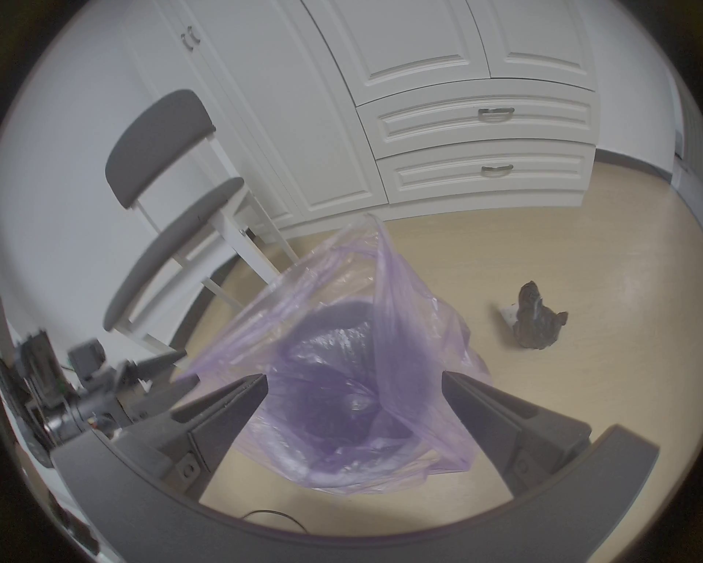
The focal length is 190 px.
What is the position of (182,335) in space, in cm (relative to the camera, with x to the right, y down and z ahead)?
(-93.4, 28.9, 80.2)

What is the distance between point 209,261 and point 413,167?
2.092 ft

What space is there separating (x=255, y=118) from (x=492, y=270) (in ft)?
3.059

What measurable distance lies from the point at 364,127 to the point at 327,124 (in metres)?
0.124

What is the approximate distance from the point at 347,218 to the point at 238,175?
481 millimetres

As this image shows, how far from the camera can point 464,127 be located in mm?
401

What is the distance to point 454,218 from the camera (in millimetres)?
639

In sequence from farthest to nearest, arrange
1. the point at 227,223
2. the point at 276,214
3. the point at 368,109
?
the point at 276,214 > the point at 368,109 > the point at 227,223

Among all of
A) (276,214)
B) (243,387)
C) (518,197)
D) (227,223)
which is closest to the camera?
(243,387)

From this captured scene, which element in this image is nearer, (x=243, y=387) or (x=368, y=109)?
(x=243, y=387)

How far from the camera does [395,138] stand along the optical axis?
493 millimetres

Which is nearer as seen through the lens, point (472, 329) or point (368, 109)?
point (472, 329)

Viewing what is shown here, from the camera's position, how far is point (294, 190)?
745 mm

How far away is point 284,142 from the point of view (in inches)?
22.71

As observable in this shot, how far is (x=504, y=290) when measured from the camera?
0.408 meters

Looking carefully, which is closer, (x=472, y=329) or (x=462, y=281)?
(x=472, y=329)

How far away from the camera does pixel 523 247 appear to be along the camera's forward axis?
1.479 ft

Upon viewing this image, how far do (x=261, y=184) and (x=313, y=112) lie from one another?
41.0cm

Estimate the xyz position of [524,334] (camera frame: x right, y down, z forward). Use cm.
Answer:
(31.0, 9.3, 26.1)

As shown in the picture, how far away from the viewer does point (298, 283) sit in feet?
0.655

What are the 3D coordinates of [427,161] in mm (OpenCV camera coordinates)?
(246, -398, 530)

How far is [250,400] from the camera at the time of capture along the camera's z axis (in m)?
0.070

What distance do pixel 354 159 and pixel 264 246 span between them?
2.589 feet
